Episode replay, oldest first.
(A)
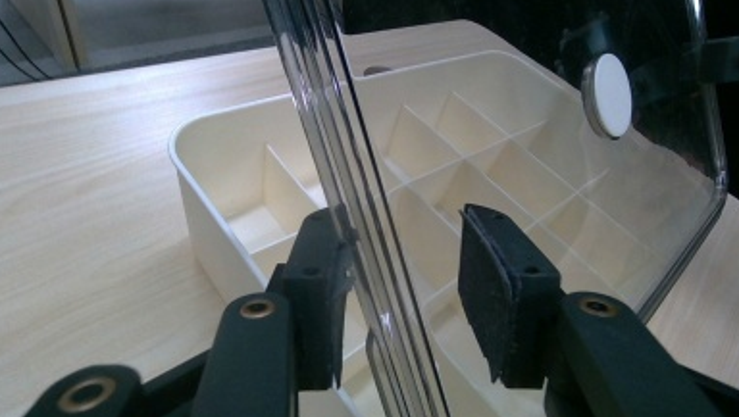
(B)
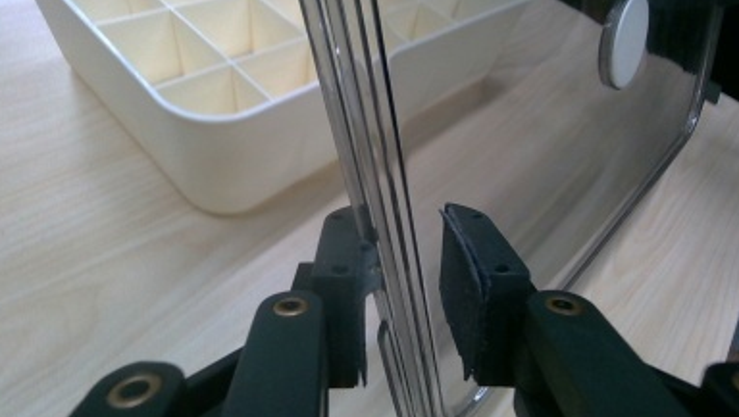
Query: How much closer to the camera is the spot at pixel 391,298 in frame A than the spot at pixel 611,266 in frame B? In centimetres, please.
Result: 17.5
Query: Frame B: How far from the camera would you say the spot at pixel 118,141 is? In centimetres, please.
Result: 24.5
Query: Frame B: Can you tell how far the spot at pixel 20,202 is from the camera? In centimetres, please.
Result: 21.0
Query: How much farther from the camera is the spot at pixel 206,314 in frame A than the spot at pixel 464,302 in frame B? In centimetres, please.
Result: 13.1
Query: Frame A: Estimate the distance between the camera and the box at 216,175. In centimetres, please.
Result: 23.0
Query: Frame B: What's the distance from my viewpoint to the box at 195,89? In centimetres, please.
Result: 22.5
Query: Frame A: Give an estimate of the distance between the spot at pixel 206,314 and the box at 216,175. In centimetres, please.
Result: 7.5
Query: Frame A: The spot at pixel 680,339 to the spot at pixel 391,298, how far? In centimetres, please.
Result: 30.5
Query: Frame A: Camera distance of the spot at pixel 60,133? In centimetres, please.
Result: 27.1
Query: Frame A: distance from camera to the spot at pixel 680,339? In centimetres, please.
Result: 29.5
